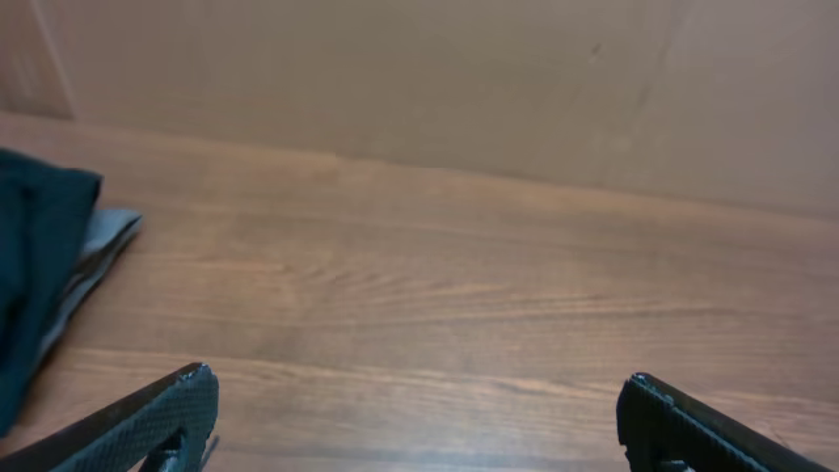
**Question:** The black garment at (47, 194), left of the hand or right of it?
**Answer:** left

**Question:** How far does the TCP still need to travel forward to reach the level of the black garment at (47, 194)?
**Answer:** around 10.5 inches

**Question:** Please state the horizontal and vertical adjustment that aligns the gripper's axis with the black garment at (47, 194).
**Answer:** 12.5 inches to the left / 2.1 inches down

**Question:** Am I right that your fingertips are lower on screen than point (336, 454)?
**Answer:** no

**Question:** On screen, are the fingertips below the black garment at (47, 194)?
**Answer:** yes

